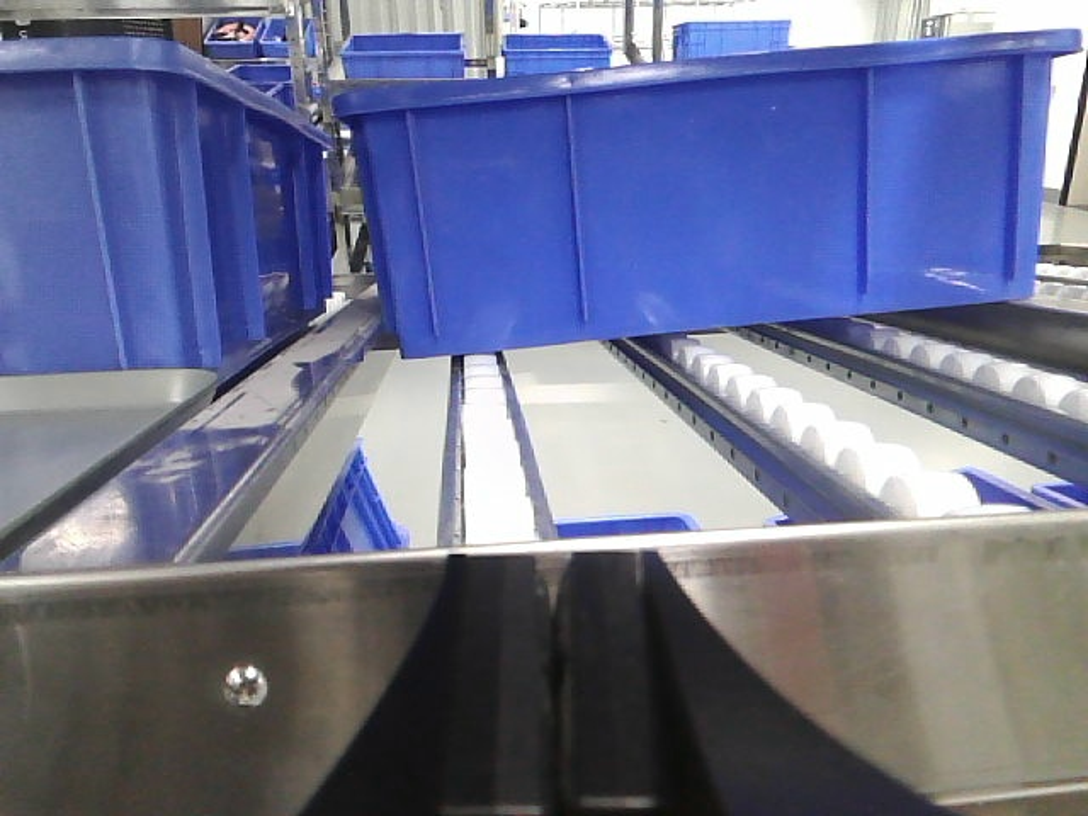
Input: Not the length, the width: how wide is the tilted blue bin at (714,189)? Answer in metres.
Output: 0.169 metres
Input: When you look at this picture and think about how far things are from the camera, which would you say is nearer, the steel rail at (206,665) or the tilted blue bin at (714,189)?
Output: the steel rail
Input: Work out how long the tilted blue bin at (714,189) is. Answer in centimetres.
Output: 43.8 centimetres
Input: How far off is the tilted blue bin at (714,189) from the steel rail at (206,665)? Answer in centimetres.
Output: 45.8 centimetres
